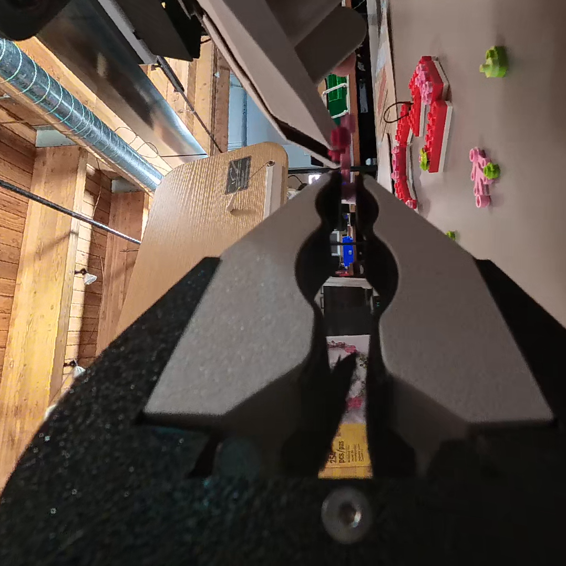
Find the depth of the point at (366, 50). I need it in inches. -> around 78.0 inches
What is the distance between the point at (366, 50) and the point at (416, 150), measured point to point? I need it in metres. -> around 1.984 metres
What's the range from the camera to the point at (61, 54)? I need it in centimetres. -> around 316.7 centimetres
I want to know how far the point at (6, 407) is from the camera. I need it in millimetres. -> around 3650 millimetres
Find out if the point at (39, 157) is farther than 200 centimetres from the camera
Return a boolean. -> true
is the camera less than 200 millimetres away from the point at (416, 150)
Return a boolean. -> false
